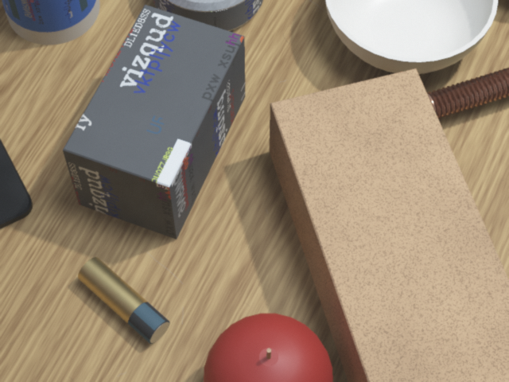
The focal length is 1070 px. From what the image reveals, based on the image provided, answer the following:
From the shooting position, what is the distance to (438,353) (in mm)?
599

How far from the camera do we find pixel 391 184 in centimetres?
65.3

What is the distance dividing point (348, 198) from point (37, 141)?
0.230 meters

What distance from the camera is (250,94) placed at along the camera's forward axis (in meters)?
0.759

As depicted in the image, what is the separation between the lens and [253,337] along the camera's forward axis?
0.597 metres

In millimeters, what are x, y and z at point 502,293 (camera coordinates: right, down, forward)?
(143, 59, 617)

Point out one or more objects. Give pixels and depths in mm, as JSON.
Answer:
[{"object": "battery", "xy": [123, 300], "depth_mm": 661}]

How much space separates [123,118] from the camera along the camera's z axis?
2.177ft

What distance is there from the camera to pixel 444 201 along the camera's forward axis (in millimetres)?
647

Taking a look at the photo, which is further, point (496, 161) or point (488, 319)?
point (496, 161)

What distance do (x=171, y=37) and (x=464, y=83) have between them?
0.667ft

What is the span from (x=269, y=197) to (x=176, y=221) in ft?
0.231

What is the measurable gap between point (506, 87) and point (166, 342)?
289 mm

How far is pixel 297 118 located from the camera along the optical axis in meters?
0.677

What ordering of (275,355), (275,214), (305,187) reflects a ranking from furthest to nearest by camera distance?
(275,214) → (305,187) → (275,355)

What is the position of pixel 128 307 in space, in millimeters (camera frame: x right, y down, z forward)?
(-78, 72, 659)

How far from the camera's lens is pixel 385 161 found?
0.661 meters

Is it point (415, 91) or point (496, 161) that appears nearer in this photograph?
point (415, 91)
